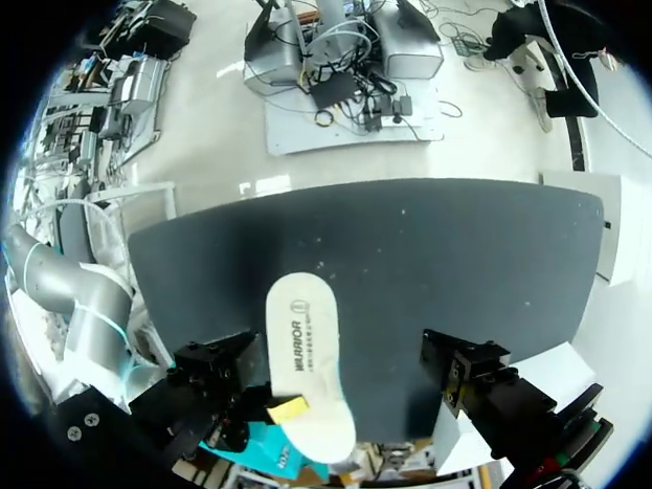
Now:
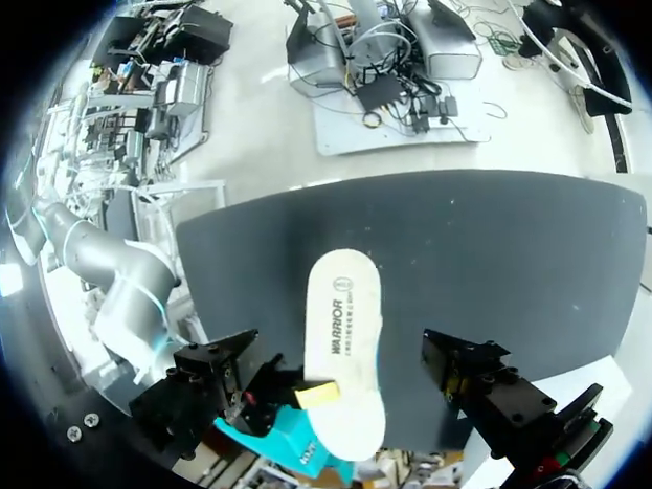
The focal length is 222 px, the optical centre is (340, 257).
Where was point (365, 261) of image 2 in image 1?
[319, 283]
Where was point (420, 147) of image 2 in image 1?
[371, 145]
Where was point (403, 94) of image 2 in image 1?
[357, 93]
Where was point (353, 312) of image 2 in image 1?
[312, 332]
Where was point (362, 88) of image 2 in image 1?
[316, 86]
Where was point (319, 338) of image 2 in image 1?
[282, 357]
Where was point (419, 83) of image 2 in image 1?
[375, 81]
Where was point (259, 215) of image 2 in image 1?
[210, 226]
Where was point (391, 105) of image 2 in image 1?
[345, 103]
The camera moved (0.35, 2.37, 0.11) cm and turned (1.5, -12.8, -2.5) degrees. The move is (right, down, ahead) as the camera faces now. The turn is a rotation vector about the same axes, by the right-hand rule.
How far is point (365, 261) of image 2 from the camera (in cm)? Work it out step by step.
In image 1: (319, 283)
Lens distortion: small
With the camera's turn undone = (319, 283) rotated by (-1.5, 12.8, 2.5) degrees = (368, 289)
Disparity in y = 289 - 261 = 28 px
Pixels from centre = 289 - 257 = 32 px
Depth = (focal length · move down - pixels from centre · move ahead) / disparity = (222 · 2.37 - 32 · 0.11) / 28 = (526.14 - 3.52) / 28 = 522.62 / 28 = 18.7 cm
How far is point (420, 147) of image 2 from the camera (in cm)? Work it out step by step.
In image 1: (371, 145)
Lens distortion: too large to triangulate
Estimated depth ≈ 86.8 cm
